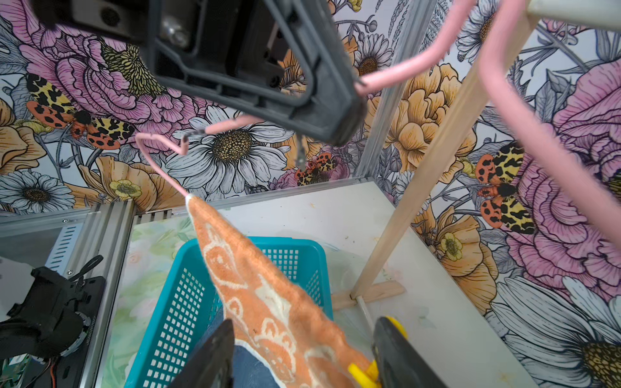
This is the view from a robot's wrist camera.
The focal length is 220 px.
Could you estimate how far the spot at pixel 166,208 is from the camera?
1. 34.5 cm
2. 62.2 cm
2
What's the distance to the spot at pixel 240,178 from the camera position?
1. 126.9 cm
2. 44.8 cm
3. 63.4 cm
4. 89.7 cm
3
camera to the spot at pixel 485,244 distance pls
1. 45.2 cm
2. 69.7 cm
1
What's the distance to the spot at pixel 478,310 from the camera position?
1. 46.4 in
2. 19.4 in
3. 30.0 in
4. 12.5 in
2
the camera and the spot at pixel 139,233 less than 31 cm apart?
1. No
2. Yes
1
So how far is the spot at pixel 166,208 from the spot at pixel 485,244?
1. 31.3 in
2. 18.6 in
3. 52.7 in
1
